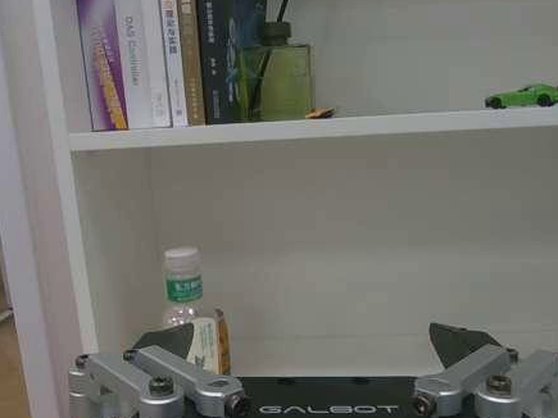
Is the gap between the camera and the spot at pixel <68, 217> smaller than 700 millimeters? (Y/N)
Y
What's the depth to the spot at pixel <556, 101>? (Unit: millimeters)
approximately 533 millimeters
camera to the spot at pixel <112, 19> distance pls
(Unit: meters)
approximately 0.565 meters
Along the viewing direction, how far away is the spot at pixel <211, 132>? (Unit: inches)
approximately 20.5 inches
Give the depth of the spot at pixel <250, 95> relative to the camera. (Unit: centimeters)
approximately 62.9 centimeters
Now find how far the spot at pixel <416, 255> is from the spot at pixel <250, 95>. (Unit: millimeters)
approximately 352 millimeters
